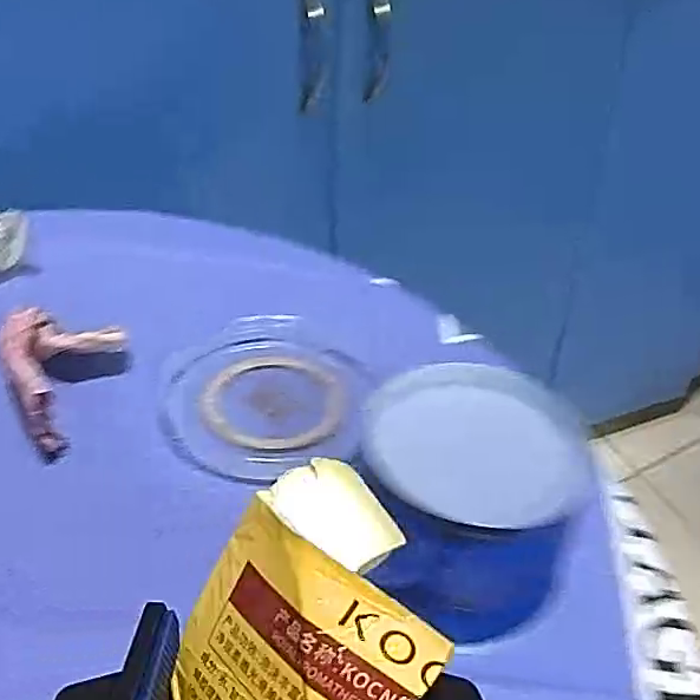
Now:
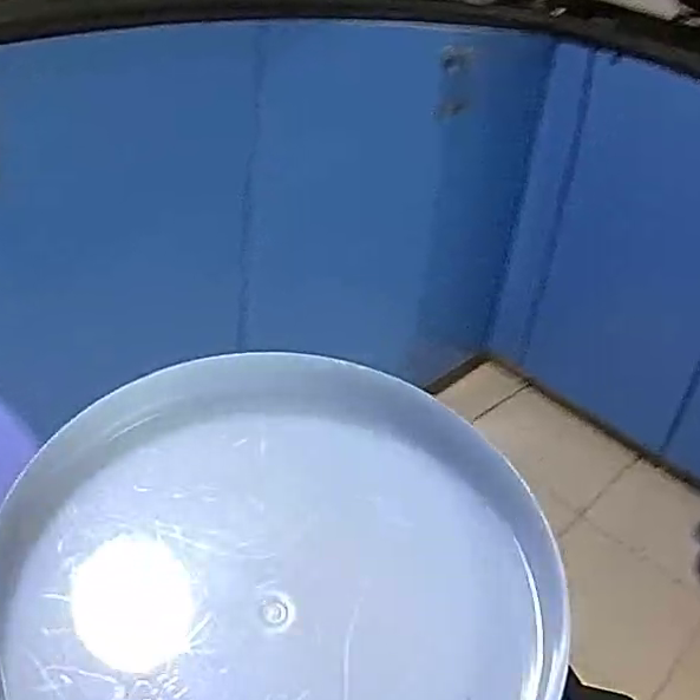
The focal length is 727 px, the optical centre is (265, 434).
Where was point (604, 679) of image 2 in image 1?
out of view
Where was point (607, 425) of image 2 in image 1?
out of view
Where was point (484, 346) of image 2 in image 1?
out of view
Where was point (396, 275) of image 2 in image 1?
out of view
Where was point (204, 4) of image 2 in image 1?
out of view
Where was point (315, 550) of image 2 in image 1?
out of view
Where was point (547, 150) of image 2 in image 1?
out of view
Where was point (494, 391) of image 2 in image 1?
out of view
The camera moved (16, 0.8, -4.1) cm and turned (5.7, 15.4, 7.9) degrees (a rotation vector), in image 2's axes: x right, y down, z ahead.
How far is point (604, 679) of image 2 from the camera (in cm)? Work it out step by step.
In image 1: out of view, so can't triangulate
Depth by eye ≈ 92.7 cm
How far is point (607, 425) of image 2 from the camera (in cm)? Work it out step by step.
In image 1: out of view, so can't triangulate
Depth by eye ≈ 137.0 cm
